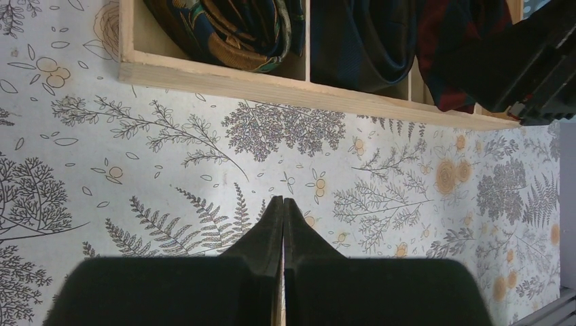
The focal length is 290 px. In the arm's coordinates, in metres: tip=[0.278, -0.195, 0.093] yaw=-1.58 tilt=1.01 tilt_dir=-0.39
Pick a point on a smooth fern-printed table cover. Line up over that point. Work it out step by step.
Smooth fern-printed table cover: at (145, 170)
Where the gripper would land: (228, 193)
Offset right in the picture ~ -0.059 m
Offset up in the picture ~ 0.017 m
Picture right, in the arm's axes = (cos(yaw), sin(yaw)) = (cos(-1.58), sin(-1.58)) = (-0.009, -1.000)
Picture up, in the arm's axes = (-sin(yaw), cos(yaw)) = (1.000, -0.009)
Move = offset right * picture right + offset up * picture up = -0.059 * (-0.009, -1.000) + 0.017 * (1.000, -0.009) = (0.018, 0.059) m
Target = tip + move = (0.278, -0.195) + (0.018, 0.059) = (0.296, -0.136) m
Length of the move = sqrt(0.018**2 + 0.059**2) = 0.062 m
Lined up already (within 0.02 m)? 0.062 >= 0.02, so no
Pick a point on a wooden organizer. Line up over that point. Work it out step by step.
Wooden organizer: at (157, 66)
Where the gripper would land: (228, 193)
Offset right in the picture ~ -0.059 m
Offset up in the picture ~ 0.071 m
Picture right, in the arm's axes = (cos(yaw), sin(yaw)) = (cos(-1.58), sin(-1.58)) = (-0.009, -1.000)
Picture up, in the arm's axes = (-sin(yaw), cos(yaw)) = (1.000, -0.009)
Move = offset right * picture right + offset up * picture up = -0.059 * (-0.009, -1.000) + 0.071 * (1.000, -0.009) = (0.072, 0.058) m
Target = tip + move = (0.278, -0.195) + (0.072, 0.058) = (0.350, -0.137) m
Length of the move = sqrt(0.072**2 + 0.058**2) = 0.092 m
Lined up already (within 0.02 m)? 0.092 >= 0.02, so no
